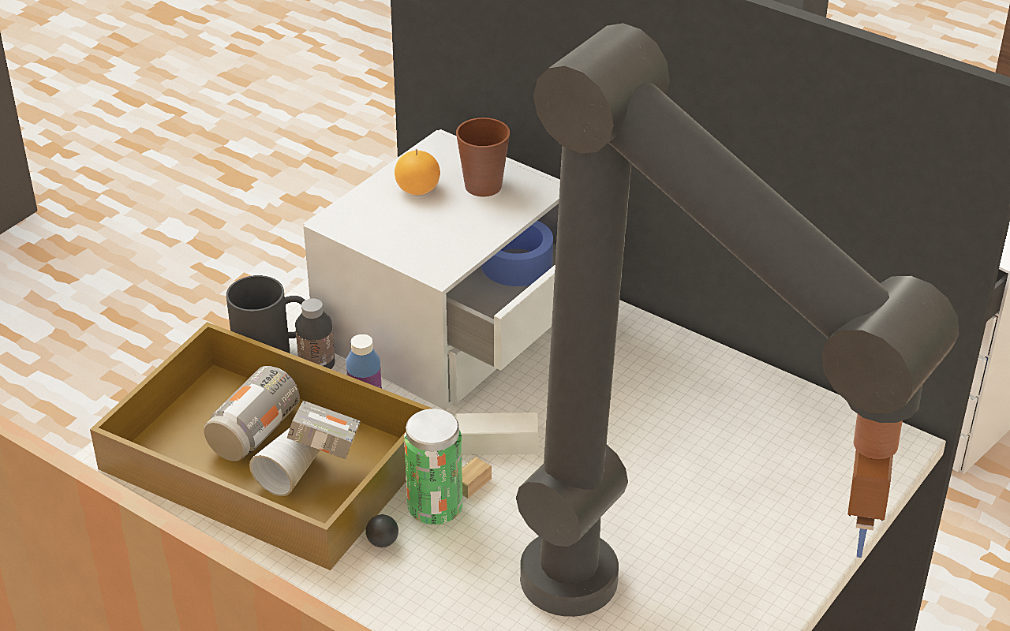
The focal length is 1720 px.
The block near <499, 433> lies at roughly 2.35 metres from the camera.
The depth at the cup near <483, 154> is 2.42 metres.
The estimated depth of the point at <480, 140> from the camera is 2.49 metres.
